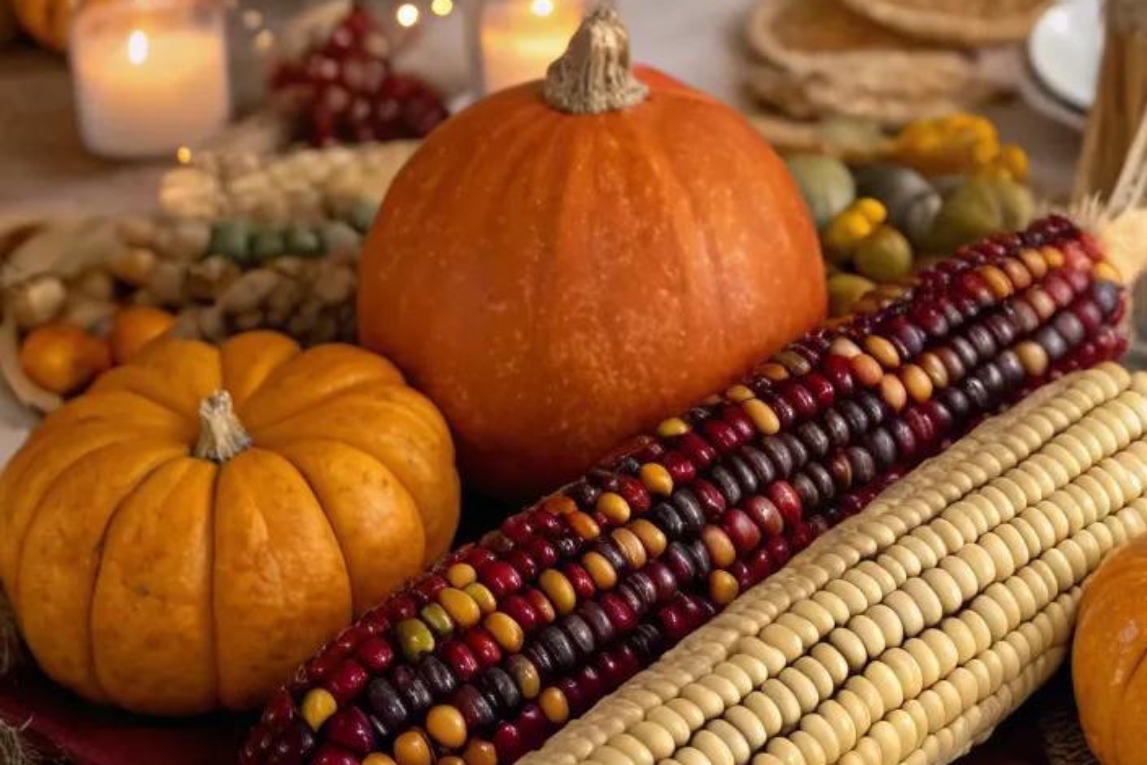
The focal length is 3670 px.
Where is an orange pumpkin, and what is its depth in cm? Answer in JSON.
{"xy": [583, 262], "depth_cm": 91.8}
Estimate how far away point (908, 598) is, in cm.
84.2
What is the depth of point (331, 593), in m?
0.859
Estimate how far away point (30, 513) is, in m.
0.865
